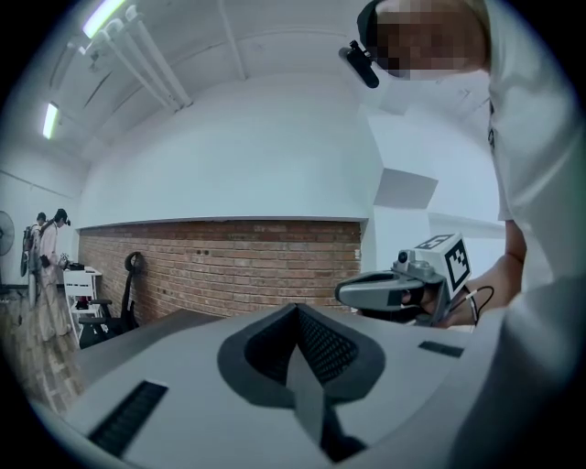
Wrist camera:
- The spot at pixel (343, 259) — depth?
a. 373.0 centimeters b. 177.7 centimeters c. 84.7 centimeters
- c
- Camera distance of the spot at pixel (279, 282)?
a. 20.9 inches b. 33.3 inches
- b
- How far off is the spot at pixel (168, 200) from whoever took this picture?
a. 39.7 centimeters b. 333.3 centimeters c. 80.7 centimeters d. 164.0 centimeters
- c
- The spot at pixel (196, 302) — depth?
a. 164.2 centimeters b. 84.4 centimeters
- b
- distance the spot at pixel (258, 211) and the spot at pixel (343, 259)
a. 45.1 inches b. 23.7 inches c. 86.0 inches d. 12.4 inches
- b
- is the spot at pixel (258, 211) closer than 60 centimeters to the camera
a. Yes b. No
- b
